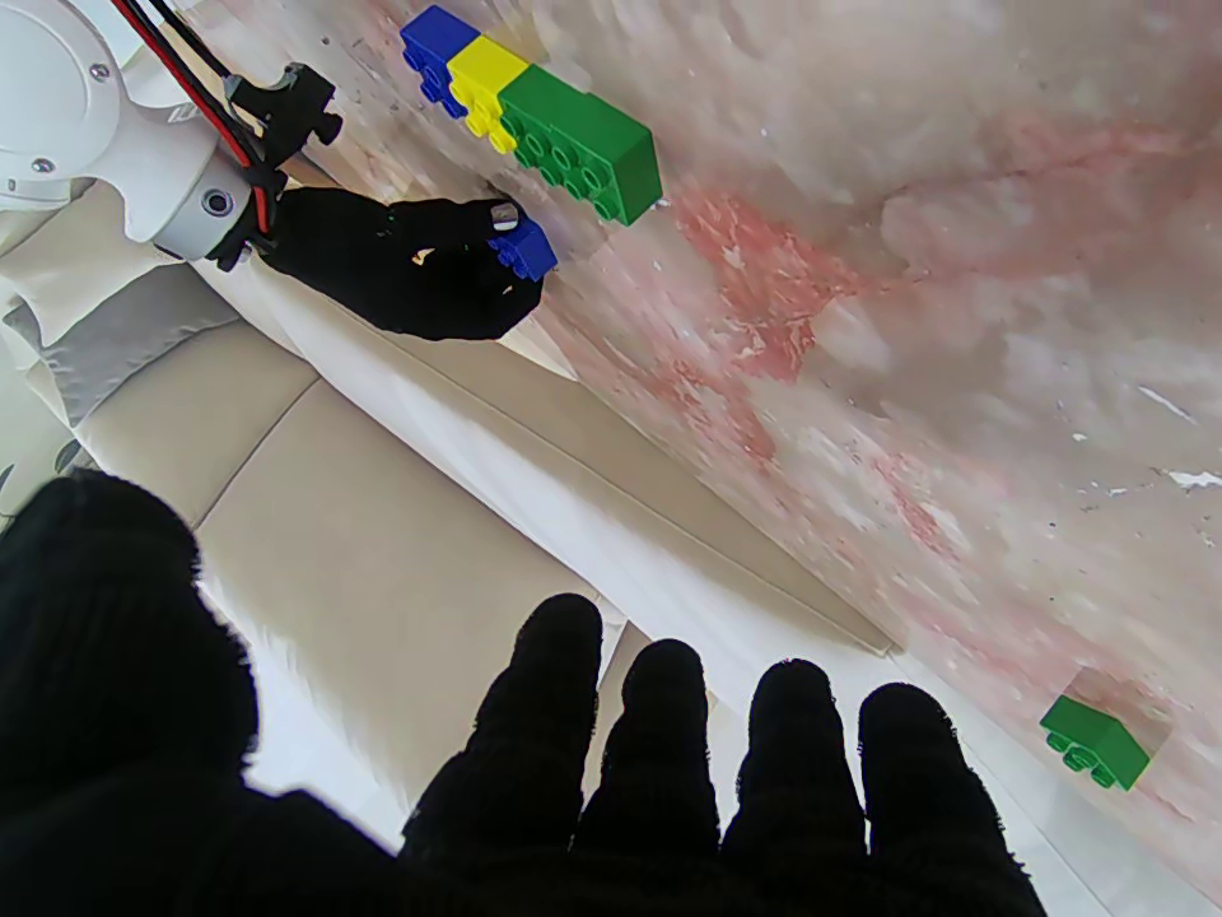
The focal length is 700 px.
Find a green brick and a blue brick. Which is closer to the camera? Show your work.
Green brick: at (581, 142), depth ~ 23.5 cm
Blue brick: at (428, 40), depth ~ 27.0 cm
Depths: 23.5 < 27.0
Answer: green brick
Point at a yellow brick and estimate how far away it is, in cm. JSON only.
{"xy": [484, 65], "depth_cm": 25.8}
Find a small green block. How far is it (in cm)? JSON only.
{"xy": [1090, 736], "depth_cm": 33.0}
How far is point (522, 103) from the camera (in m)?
0.248
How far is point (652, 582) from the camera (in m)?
0.554
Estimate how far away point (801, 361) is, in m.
0.282
